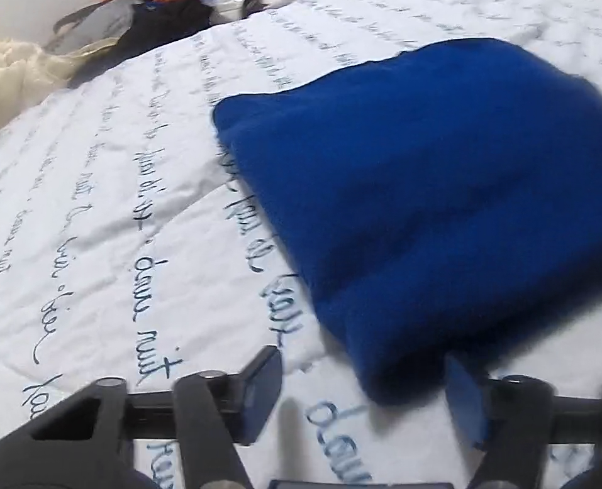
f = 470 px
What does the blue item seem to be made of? Fabric
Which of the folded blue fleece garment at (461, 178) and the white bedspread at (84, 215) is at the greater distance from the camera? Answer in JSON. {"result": "white bedspread"}
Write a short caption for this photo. A robot gripper reaches toward a folded cloth on a bed covering printed with handwriting.
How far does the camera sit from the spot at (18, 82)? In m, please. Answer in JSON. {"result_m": 0.675}
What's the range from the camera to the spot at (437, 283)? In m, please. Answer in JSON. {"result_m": 0.162}
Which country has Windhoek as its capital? Namibia
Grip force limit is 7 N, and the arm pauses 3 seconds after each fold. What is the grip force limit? The grip force limit is 7 N.
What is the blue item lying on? The blue item is lying on a white sheet with cursive writing.
